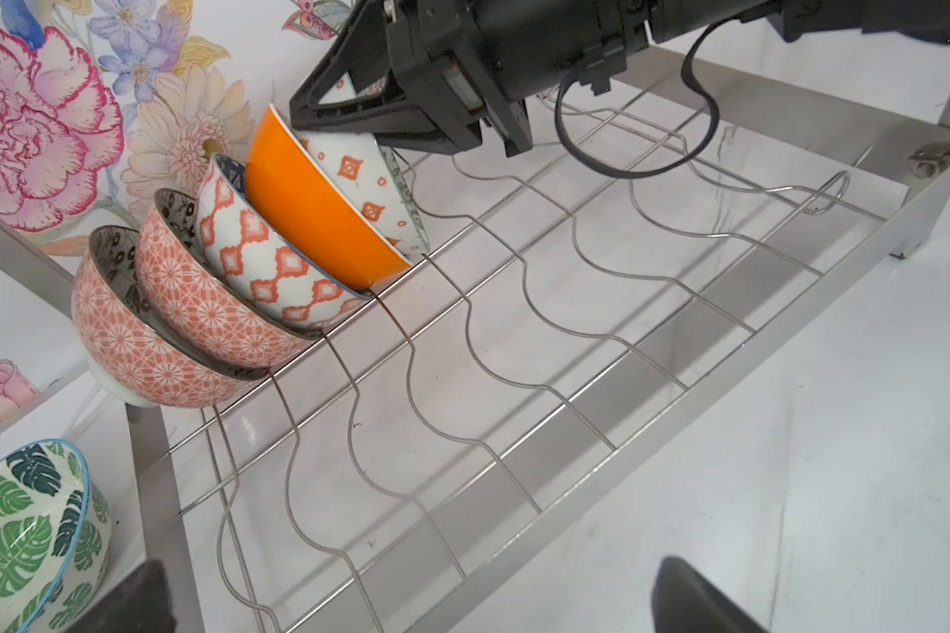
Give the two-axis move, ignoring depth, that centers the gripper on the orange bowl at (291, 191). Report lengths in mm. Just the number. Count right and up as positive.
-59, +29
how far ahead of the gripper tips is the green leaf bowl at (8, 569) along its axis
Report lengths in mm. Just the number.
146
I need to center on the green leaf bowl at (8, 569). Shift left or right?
left
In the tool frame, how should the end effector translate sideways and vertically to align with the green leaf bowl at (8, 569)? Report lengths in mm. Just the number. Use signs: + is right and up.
-256, -189
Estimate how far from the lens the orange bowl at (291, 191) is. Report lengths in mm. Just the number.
235
